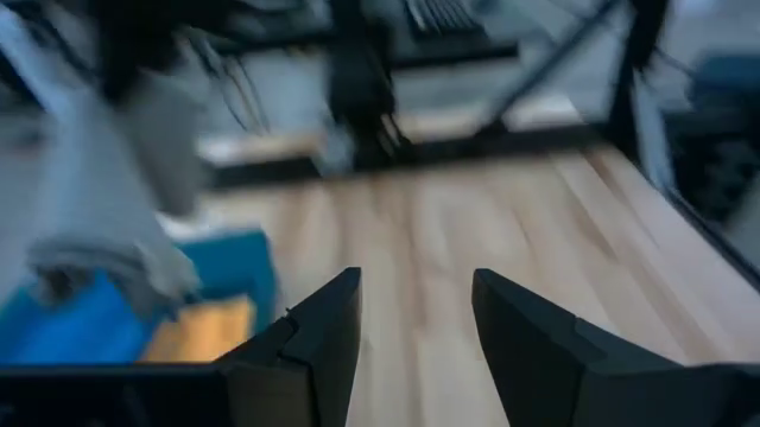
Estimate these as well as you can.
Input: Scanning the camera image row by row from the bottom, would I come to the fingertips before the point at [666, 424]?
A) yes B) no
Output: B
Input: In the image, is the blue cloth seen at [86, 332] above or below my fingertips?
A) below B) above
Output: A
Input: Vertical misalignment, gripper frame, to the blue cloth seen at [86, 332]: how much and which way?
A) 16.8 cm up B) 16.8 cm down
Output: B
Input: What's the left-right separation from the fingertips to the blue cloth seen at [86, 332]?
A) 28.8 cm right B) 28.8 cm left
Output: B
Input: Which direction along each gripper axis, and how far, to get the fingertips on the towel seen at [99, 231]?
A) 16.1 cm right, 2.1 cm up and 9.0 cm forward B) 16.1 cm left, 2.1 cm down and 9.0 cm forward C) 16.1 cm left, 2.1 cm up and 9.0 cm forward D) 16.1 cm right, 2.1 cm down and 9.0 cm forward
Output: B
